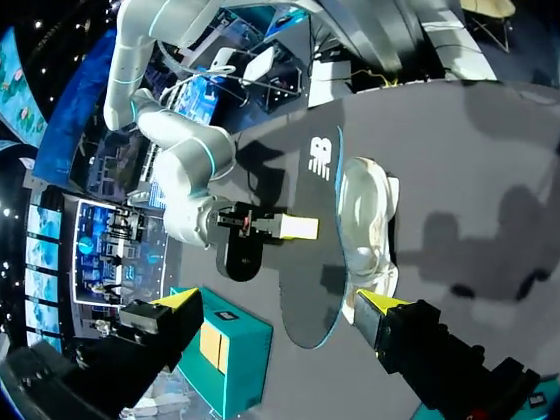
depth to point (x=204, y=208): 13.5 inches
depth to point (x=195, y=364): 22.7 inches
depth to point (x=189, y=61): 188.4 inches
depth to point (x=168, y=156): 13.9 inches
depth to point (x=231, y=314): 20.5 inches
